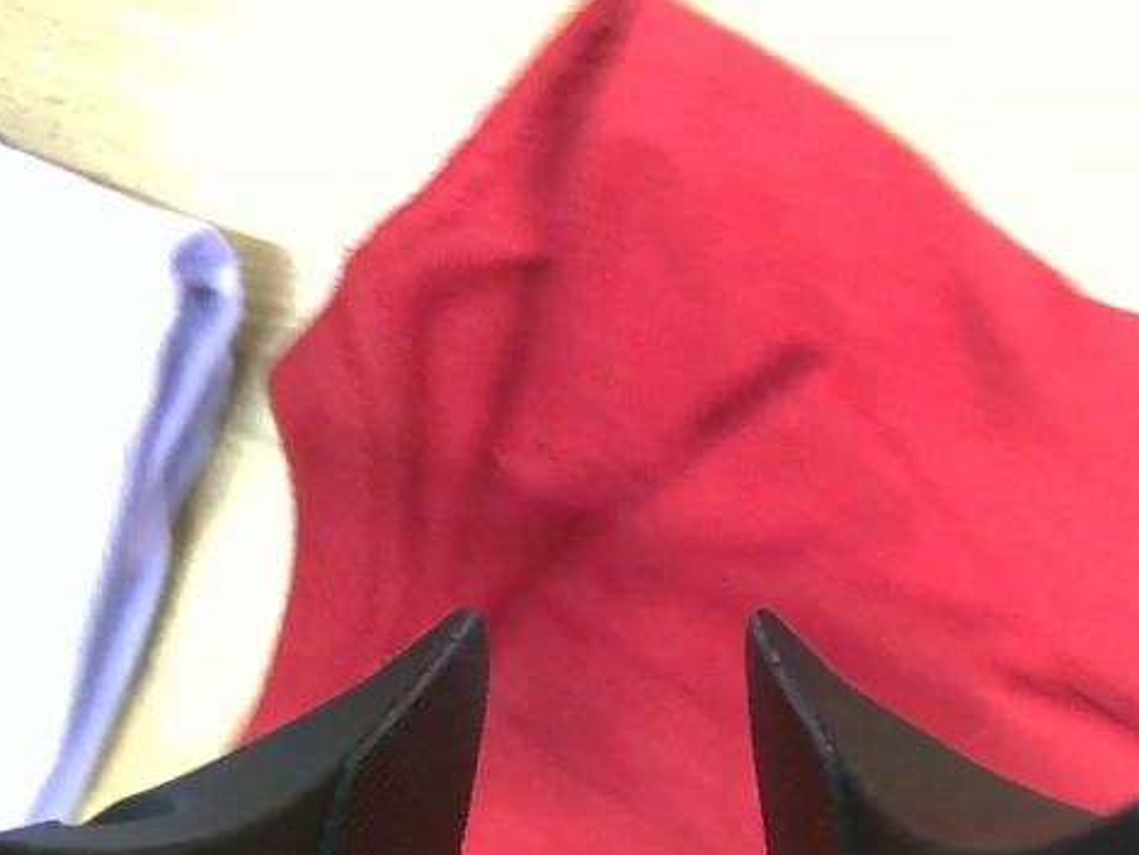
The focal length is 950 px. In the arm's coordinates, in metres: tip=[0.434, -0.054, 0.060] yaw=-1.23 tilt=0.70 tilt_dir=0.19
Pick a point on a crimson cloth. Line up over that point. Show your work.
Crimson cloth: pixel (684, 362)
Spot straight below the gripper: (595, 575)
Error right in the picture ≈ 0.017 m
Error up in the picture ≈ 0.042 m
Picture right, in the arm's axes = (cos(yaw), sin(yaw)) = (cos(-1.23), sin(-1.23)) = (0.334, -0.942)
Picture up, in the arm's axes = (-sin(yaw), cos(yaw)) = (0.942, 0.334)
Move = error right × picture right + error up × picture up = 0.017 × (0.334, -0.942) + 0.042 × (0.942, 0.334) = (0.045, -0.002) m
New position = tip + move = (0.434, -0.054) + (0.045, -0.002) = (0.479, -0.056) m
Length of the move = √(0.045² + (-0.002)²) = 0.045 m
Lined up before moving (within 0.02 m)? 0.045 ≥ 0.02, so no
